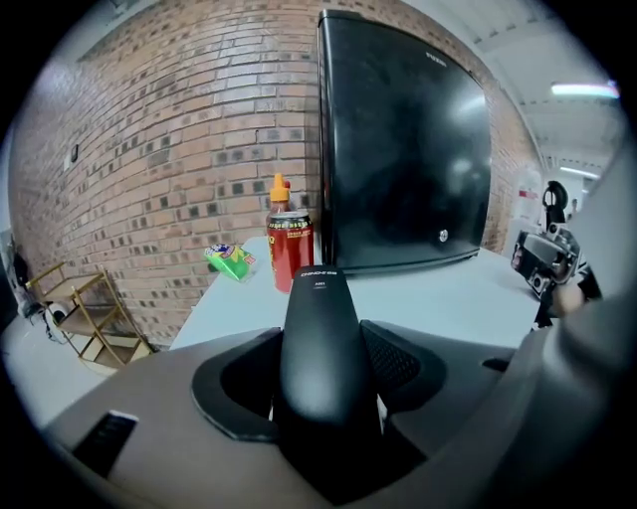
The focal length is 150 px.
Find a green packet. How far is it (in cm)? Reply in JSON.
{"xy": [229, 259], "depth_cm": 25.7}
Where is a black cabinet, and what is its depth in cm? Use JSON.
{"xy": [409, 150], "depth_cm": 17.6}
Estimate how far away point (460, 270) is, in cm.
26.6
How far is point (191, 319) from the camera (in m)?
0.158
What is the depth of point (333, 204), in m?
0.196
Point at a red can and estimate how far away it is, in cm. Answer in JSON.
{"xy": [292, 250], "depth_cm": 19.9}
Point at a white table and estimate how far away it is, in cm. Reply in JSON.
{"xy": [448, 299], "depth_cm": 18.8}
